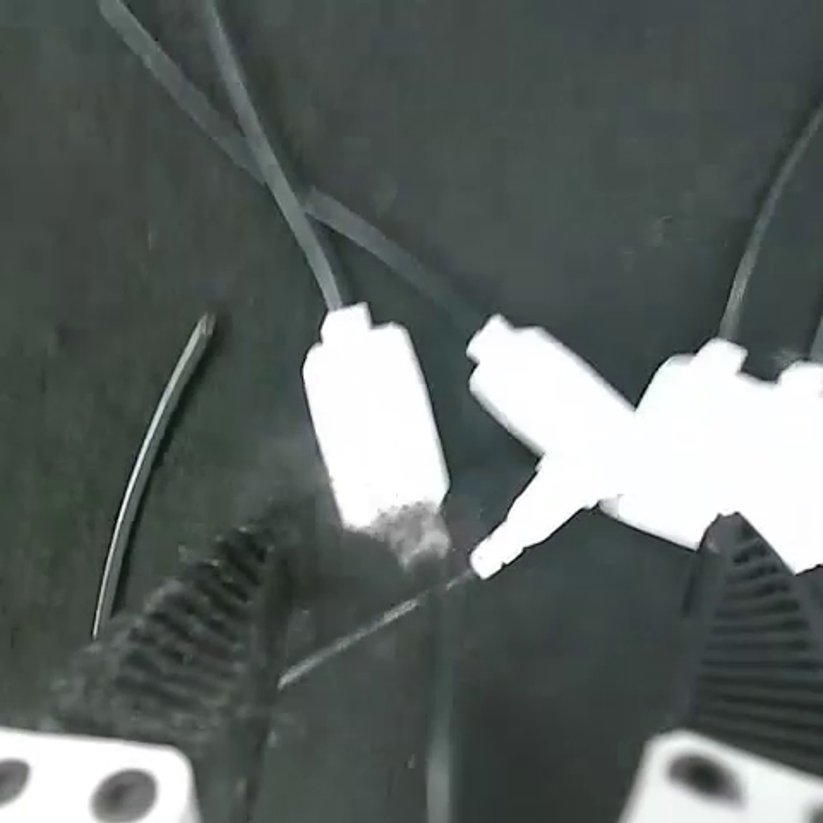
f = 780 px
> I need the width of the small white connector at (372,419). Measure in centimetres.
3.3 centimetres.
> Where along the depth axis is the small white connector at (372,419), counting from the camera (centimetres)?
21.9 centimetres.
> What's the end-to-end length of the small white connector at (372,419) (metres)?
0.061 metres.
